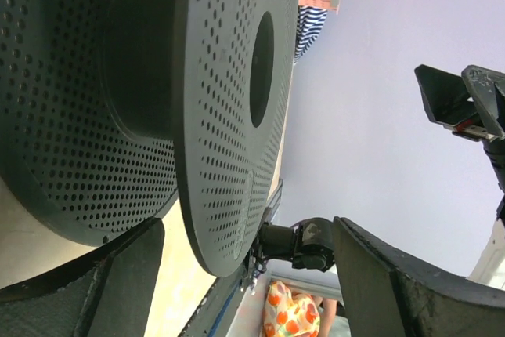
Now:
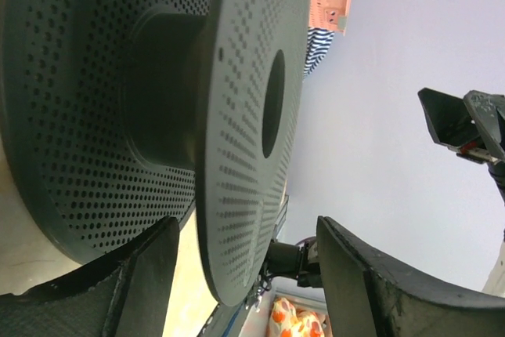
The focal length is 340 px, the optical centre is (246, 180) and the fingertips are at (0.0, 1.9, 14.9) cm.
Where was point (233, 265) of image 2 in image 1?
[224, 242]
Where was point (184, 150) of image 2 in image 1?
[171, 124]
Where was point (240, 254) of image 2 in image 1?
[231, 232]
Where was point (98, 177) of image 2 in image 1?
[78, 146]
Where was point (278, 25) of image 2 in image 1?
out of view
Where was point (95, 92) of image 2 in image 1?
[72, 53]
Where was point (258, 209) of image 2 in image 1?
[248, 180]
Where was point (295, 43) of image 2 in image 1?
[284, 8]
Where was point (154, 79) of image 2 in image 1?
[135, 42]
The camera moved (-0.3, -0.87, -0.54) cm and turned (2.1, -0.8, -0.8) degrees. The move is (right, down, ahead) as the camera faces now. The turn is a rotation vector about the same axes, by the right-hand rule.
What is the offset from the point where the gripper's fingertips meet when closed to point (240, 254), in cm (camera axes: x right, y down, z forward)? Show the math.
Match in image 1: (231, 232)
Lens distortion: small
Corrected for the turn = (231, 232) rotated by (-2.1, 0.8, 0.8) degrees = (235, 245)
Parallax in y = 245 - 254 = -9 px, too small to triangulate
Depth ≈ 14.1 cm
Right of the camera = (x - centre x) · depth / focal length = (240 - 246) · 14.1 / 340 = -0.2 cm
Down from the camera = (y - centre y) · depth / focal length = (254 - 180) · 14.1 / 340 = 3.1 cm
From the fingertips = (right, down, depth) - fingertips = (-0.2, 3.1, 14.1) - (0.0, 1.9, 14.9) = (-0.2, 1.2, -0.8) cm
Is that point where the fingertips would close? yes
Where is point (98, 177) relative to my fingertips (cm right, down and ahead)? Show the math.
Match in image 1: (78, 146)
Lens distortion: small
Corrected for the turn = (78, 146) rotated by (-2.1, 0.8, 0.8) degrees = (85, 156)
Parallax in y = 156 - 177 = -21 px
Pixels from centre = 156 - 180 = -24 px
Depth = (focal length · move down - pixels from centre · move ahead) / parallax = (340 · (-0.87) - (-24) · (-0.54)) / (-21) = (-295.8 - 12.96) / (-21) = -308.76 / (-21) = 14.7 cm
Right of the camera = (x - centre x) · depth / focal length = (98 - 246) · 14.7 / 340 = -6.4 cm
Down from the camera = (y - centre y) · depth / focal length = (177 - 180) · 14.7 / 340 = -0.1 cm
From the fingertips = (right, down, depth) - fingertips = (-6.4, -0.1, 14.7) - (0.0, 1.9, 14.9) = (-6.4, -2.0, -0.2) cm
Is that point where the fingertips would close? no
